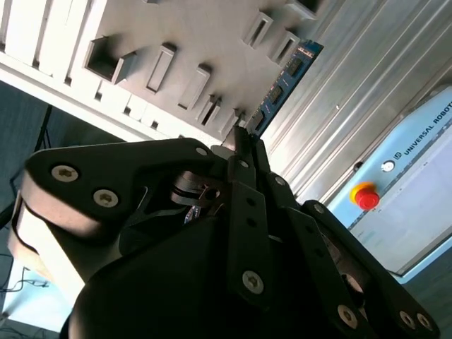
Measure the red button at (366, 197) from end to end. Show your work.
True size ≈ 3.0 cm
Opposite edges: (359, 190), (375, 206)
Size in pixels = sqrt((375 - 359)^2 + (206 - 190)^2) = 23 px
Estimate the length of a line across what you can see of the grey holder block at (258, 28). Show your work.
True size ≈ 3.5 cm
Opposite edges: (248, 44), (267, 15)
Size in pixels = sqrt((267 - 248)^2 + (44 - 15)^2) = 35 px
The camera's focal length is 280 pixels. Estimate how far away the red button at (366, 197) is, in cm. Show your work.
Depth = focal length * true size / size in pixels = 280 * 3.0 / 23 = 36.5 cm
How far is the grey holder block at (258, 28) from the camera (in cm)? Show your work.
Depth = focal length * true size / size in pixels = 280 * 3.5 / 35 = 28.0 cm
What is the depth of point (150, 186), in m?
0.100
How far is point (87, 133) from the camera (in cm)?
126.3
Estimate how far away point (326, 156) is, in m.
0.401
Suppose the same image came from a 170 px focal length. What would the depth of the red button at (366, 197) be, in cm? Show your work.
Depth = focal length * true size / size in pixels = 170 * 3.0 / 23 = 22.2 cm
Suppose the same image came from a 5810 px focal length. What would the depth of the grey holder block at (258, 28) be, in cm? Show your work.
Depth = focal length * true size / size in pixels = 5810 * 3.5 / 35 = 581.0 cm
